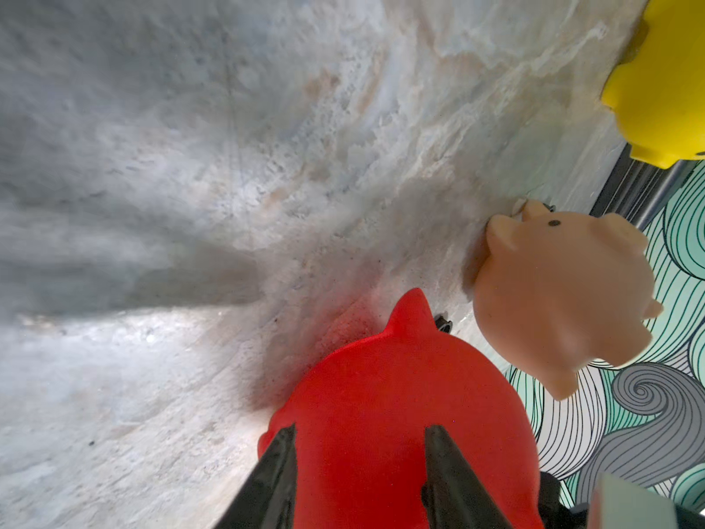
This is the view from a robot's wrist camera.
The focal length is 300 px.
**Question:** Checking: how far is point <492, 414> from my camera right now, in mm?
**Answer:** 112

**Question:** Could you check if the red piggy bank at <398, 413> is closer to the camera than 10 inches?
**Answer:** Yes

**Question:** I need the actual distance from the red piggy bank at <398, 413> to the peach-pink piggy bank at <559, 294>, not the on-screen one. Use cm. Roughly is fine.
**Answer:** 14

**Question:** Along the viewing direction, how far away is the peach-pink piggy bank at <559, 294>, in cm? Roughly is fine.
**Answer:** 18

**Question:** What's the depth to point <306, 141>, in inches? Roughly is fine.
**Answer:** 4

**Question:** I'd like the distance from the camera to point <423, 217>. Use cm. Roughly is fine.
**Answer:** 16

